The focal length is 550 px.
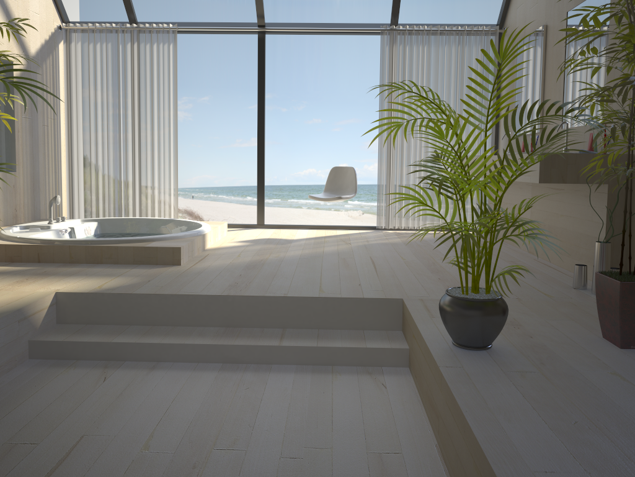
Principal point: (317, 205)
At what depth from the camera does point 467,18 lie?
15109 millimetres

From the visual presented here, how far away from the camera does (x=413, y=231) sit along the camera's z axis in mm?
5792

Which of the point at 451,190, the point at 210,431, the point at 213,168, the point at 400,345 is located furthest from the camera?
the point at 213,168

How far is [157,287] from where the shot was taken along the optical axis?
3036 millimetres

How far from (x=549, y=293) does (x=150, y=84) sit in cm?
440

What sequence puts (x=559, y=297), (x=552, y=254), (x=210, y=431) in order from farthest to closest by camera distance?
(x=552, y=254) > (x=559, y=297) > (x=210, y=431)

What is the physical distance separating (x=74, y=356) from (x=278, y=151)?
1356 cm

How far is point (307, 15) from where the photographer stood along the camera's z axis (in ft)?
51.7

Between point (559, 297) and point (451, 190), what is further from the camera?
point (451, 190)

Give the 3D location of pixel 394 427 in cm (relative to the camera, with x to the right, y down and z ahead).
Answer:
(28, 81, 201)

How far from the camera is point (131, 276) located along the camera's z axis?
3.32 metres

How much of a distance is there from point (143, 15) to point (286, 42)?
3928 mm

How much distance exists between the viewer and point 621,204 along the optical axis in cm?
318

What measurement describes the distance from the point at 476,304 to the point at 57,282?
2364 millimetres

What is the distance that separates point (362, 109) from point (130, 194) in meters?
10.9

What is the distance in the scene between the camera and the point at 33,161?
17.1ft

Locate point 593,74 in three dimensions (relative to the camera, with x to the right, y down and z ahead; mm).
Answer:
(1142, -542, 2270)

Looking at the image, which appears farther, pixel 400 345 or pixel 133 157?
pixel 133 157

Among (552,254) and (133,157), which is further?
(133,157)

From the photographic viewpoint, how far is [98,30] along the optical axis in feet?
18.6

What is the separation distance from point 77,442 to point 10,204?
142 inches

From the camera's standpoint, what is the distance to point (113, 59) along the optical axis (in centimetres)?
566

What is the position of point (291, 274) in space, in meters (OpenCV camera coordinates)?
(-0.17, 0.43, 3.44)
